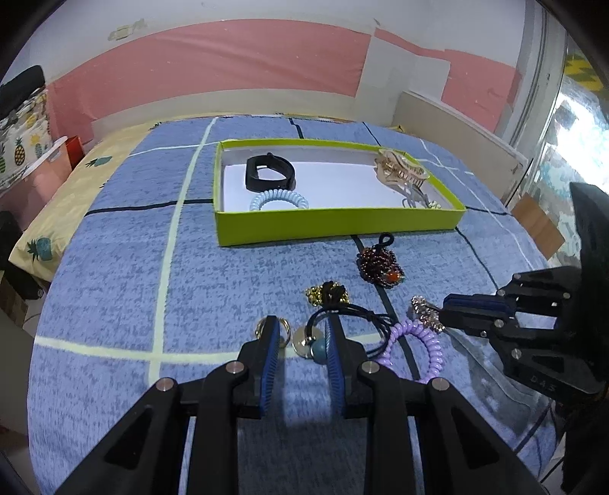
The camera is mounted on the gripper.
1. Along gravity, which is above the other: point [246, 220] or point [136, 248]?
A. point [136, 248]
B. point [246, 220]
B
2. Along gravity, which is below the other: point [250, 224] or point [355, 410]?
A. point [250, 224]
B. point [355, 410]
A
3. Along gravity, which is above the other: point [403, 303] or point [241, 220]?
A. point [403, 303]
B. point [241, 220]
B
